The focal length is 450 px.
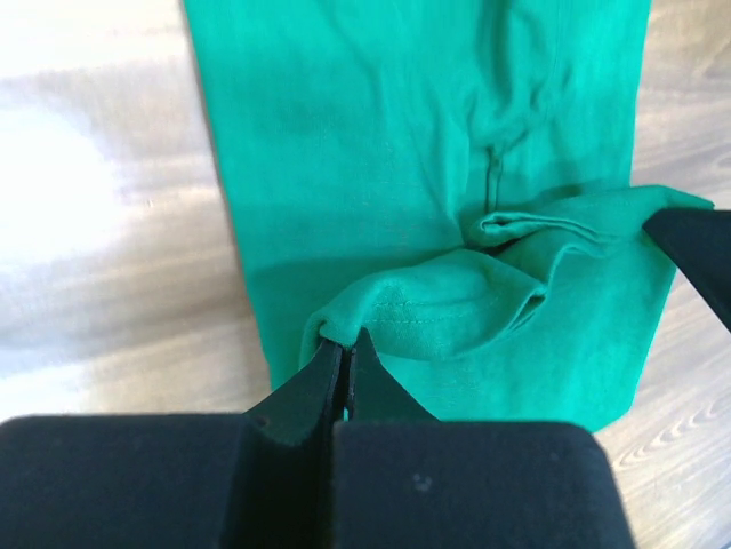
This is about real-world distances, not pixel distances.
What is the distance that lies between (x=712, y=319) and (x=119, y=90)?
0.411 m

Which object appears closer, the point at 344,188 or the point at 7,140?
the point at 7,140

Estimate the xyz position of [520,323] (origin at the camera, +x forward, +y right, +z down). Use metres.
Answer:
(0.190, 0.065, 0.018)

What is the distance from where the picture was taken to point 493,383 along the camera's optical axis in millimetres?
223

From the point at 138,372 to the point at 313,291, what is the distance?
0.075m

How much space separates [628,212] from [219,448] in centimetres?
22.3

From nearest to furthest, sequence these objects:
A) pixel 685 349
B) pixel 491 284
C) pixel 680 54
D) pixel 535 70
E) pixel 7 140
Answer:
pixel 7 140 → pixel 491 284 → pixel 535 70 → pixel 680 54 → pixel 685 349

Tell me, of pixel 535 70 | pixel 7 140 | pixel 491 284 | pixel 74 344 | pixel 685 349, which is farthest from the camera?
pixel 685 349

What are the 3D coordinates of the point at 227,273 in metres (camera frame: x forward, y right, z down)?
(0.180, -0.057, -0.002)

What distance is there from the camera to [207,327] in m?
0.181

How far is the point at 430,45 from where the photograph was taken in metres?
0.189

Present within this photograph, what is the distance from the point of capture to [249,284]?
182 mm

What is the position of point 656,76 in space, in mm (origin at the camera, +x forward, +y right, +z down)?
(253, 165, -117)

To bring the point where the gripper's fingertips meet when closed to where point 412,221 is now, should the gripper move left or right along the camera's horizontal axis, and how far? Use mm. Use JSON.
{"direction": "right", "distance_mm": 27}

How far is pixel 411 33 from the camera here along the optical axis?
0.184m

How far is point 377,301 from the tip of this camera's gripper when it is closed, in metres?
0.021

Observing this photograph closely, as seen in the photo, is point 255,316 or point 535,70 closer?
point 255,316

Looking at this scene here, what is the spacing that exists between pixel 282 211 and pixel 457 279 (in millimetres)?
77

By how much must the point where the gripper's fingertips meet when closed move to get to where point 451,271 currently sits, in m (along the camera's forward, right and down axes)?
(0.040, 0.041, -0.022)

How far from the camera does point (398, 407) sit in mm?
82

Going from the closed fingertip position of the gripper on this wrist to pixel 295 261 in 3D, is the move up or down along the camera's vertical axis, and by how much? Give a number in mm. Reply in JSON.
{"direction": "up", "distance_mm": 26}

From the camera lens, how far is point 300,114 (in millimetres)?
173

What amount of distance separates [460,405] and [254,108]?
16.2 centimetres

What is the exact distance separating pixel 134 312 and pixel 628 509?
1.306 feet

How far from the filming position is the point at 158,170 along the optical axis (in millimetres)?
160

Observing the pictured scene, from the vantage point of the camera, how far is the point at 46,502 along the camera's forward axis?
0.097ft

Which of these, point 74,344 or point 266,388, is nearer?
point 74,344
